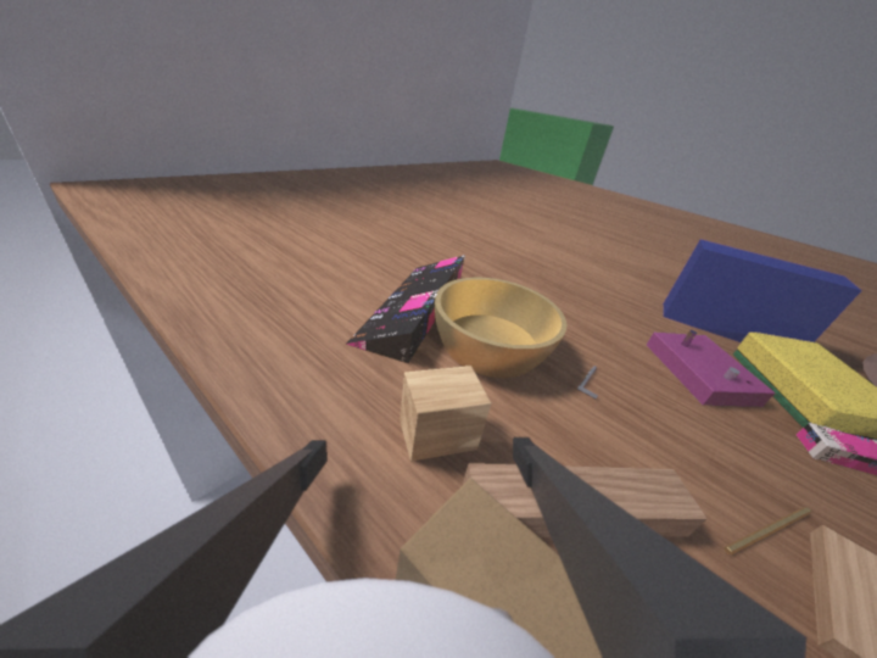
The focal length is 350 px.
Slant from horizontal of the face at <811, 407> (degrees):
90
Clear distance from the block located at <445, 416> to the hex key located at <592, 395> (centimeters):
9
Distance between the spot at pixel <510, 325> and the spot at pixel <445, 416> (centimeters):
15
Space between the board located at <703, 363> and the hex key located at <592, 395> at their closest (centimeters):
7
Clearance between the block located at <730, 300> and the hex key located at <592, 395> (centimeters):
15
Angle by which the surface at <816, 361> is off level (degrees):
0
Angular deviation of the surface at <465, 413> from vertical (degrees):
1
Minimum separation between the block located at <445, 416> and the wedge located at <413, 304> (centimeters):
5
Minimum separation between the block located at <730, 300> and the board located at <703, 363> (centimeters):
4
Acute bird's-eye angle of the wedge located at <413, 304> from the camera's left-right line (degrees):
73
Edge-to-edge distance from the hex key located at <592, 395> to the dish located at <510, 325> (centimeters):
3
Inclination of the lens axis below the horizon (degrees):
34
